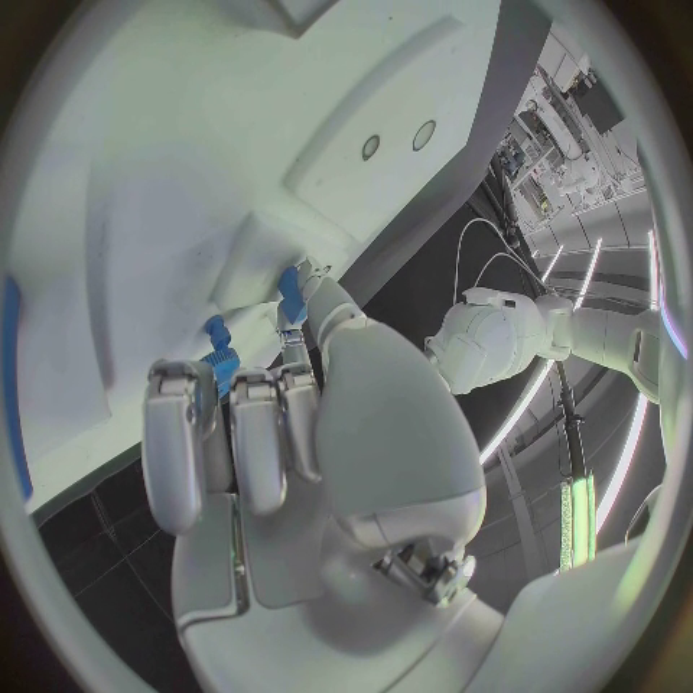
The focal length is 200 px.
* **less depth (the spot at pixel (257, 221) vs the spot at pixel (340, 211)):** The spot at pixel (257, 221)
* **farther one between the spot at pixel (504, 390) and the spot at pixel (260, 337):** The spot at pixel (504, 390)
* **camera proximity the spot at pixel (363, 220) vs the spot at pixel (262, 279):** The spot at pixel (262, 279)
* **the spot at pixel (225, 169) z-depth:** 50 millimeters
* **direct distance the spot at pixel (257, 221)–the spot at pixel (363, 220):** 98 millimeters
